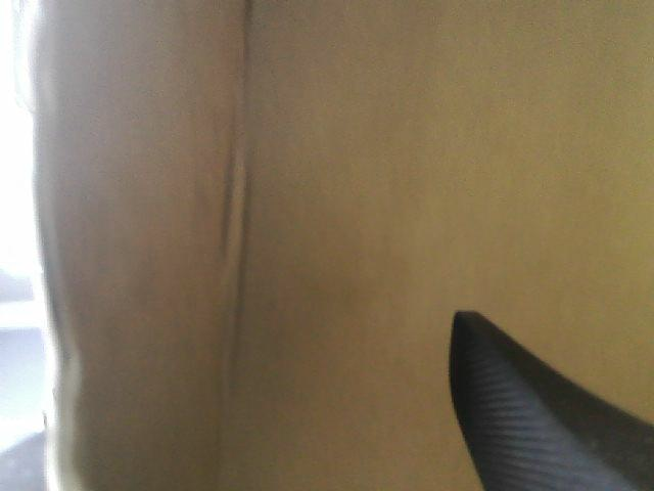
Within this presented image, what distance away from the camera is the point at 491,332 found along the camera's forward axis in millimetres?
104

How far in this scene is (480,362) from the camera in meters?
0.10

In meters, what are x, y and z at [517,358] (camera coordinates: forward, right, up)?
(0.093, 0.035, -0.025)

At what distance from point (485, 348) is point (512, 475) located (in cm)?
2.2

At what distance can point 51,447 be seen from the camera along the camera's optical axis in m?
0.07

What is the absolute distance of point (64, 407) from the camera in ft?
0.27

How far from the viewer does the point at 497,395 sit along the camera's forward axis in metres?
0.09

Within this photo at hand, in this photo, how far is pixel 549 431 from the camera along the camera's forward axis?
0.07m

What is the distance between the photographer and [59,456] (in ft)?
0.22

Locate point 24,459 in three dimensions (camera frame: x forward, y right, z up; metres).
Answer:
(0.067, -0.039, -0.031)

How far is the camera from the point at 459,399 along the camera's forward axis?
0.11m

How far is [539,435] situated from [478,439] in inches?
1.16

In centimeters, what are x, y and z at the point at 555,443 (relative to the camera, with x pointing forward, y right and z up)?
(7.0, 3.2, -3.1)

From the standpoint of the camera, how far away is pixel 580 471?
0.208ft
